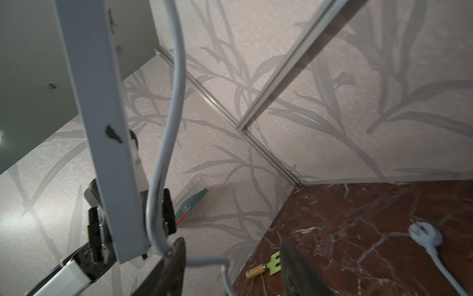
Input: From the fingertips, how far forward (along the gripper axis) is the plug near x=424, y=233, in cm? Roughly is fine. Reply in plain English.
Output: 14 cm.
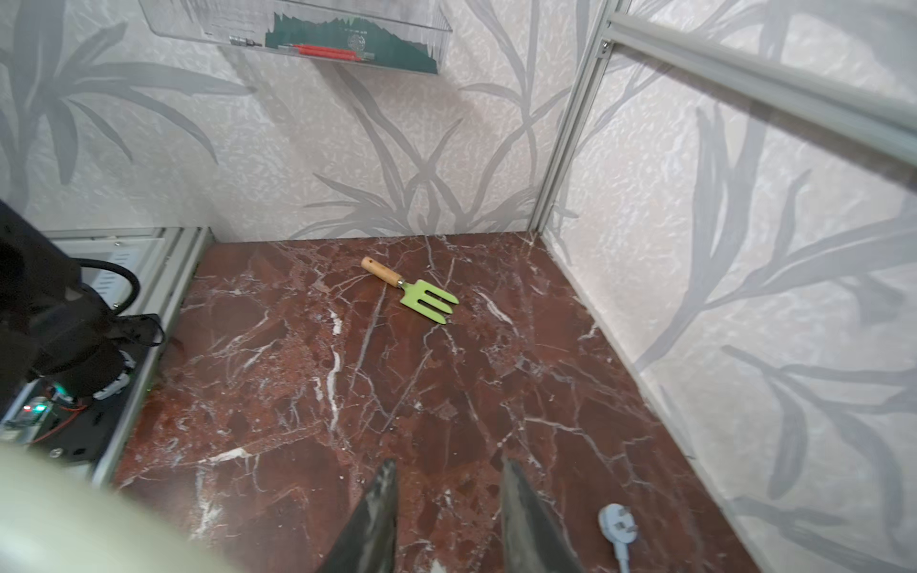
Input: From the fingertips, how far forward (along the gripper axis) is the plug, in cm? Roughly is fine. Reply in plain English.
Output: 16 cm.
